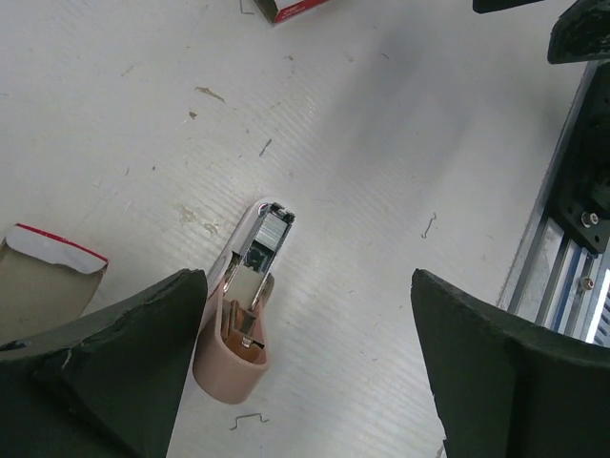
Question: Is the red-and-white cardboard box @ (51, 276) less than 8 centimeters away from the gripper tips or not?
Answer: No.

